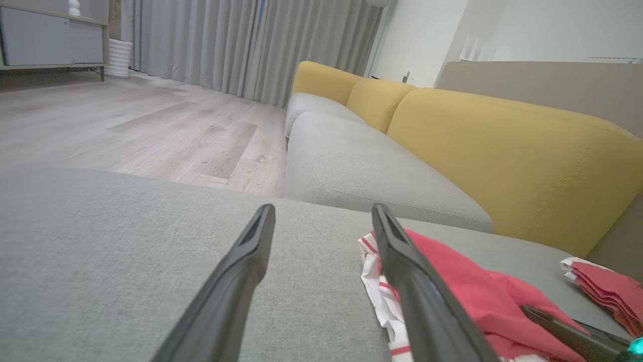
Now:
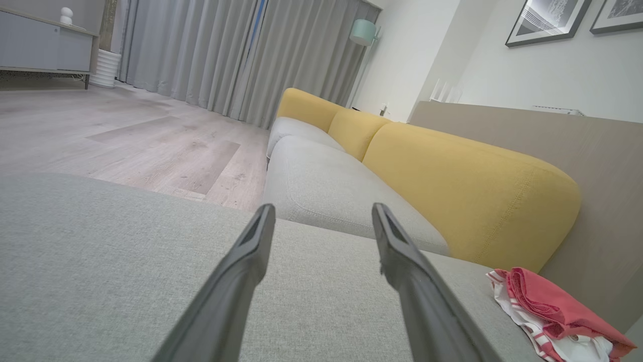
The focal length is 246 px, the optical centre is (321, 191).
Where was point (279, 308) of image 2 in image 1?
[325, 319]
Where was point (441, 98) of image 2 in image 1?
[473, 57]
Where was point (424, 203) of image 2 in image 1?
[461, 176]
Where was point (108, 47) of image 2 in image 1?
[119, 36]
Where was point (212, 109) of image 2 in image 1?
[226, 91]
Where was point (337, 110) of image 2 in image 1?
[355, 80]
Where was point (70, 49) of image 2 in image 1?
[81, 41]
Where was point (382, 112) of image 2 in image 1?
[404, 79]
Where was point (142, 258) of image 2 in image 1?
[159, 264]
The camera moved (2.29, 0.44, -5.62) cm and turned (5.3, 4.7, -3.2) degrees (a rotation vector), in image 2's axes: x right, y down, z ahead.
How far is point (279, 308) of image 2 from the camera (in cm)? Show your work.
Match in image 1: (325, 319)
Lens distortion: small
Without the rotation = (325, 319) rotated by (-5.3, -4.7, 3.2) degrees = (296, 349)
Parallax in y = 349 - 308 = 41 px
Pixels from centre = 349 - 191 = 158 px
Depth = (focal length · move down - pixels from centre · move ahead) / parallax = (246 · 0.44 - 158 · (-5.62)) / 41 = (108.24 - (-887.96)) / 41 = 996.2 / 41 = 24.3 cm
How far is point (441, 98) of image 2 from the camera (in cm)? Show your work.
Match in image 1: (473, 57)
Lens distortion: small
Without the rotation = (473, 57) rotated by (-5.3, -4.7, 3.2) degrees = (447, 98)
Parallax in x = 447 - 441 = 6 px, too small to triangulate
Estimated depth ≈ 179.2 cm
